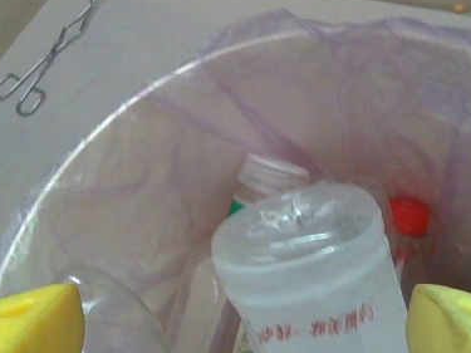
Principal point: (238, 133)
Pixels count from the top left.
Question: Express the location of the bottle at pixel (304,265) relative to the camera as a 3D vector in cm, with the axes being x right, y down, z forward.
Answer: (2.4, 4.7, 17.7)

